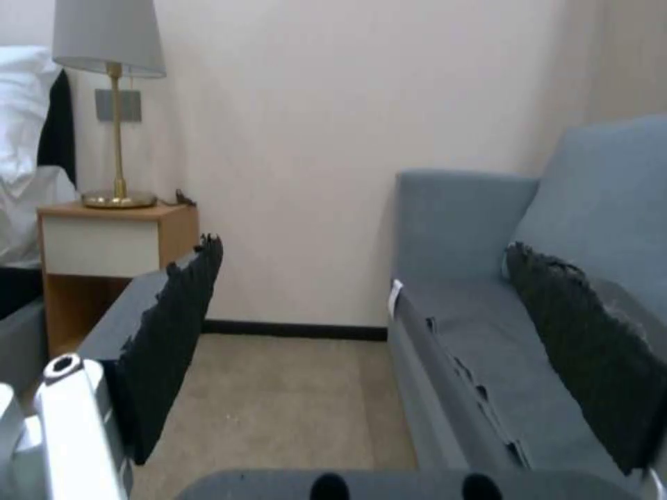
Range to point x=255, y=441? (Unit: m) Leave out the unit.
0.955
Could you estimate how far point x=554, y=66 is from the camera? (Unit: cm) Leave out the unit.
135.2
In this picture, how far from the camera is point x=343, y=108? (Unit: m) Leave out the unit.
1.379
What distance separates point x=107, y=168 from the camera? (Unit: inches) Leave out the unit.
54.8
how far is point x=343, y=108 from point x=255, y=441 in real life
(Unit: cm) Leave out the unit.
97.9
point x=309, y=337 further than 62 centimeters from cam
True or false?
true
